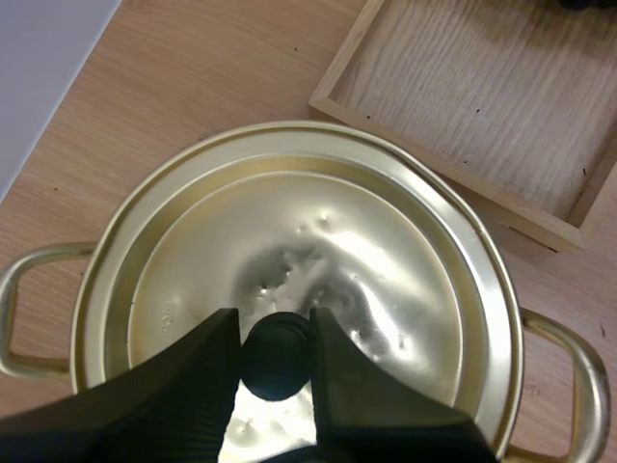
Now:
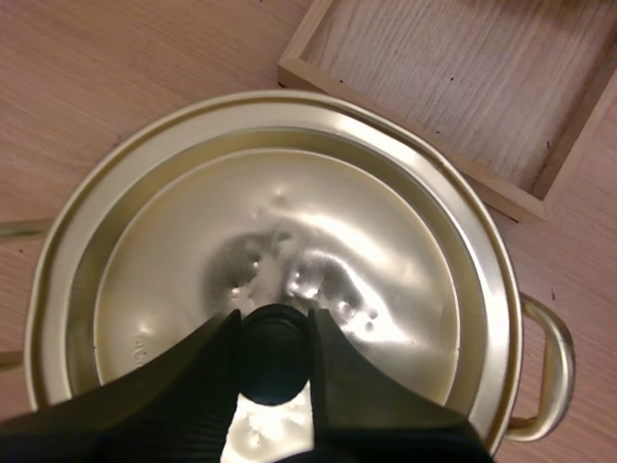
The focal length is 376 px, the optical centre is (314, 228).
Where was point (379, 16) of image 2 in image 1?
[404, 57]
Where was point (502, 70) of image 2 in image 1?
[530, 100]
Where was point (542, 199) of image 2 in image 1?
[578, 226]
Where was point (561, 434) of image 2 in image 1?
out of view
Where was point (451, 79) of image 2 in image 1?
[477, 111]
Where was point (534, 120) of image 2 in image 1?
[567, 147]
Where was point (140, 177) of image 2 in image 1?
[178, 203]
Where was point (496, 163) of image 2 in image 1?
[528, 191]
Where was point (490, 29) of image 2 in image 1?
[515, 62]
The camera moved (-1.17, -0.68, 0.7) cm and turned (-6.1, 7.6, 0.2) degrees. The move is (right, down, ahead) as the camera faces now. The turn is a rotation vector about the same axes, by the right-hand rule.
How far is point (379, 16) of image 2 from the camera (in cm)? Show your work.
Same point in image 1: (404, 57)
Lens distortion: small
With the camera's turn undone = (404, 57) rotated by (6.1, -7.6, -0.2) degrees = (355, 10)
Parallax in x = 355 - 379 = -24 px
Pixels from centre = 355 - 314 = 41 px
Depth = (focal length * move right - pixels from centre * move ahead) / parallax = (376 * (-1.17) - 41 * 0.7) / (-24) = (-439.92 - 28.7) / (-24) = -468.62 / (-24) = 19.5 cm
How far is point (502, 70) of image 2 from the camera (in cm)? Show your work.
Same point in image 1: (530, 100)
Lens distortion: small
With the camera's turn undone = (530, 100) rotated by (6.1, -7.6, -0.2) degrees = (475, 63)
Parallax in x = 475 - 502 = -27 px
Pixels from centre = 475 - 314 = 161 px
Depth = (focal length * move right - pixels from centre * move ahead) / parallax = (376 * (-1.17) - 161 * 0.7) / (-27) = (-439.92 - 112.7) / (-27) = -552.62 / (-27) = 20.5 cm
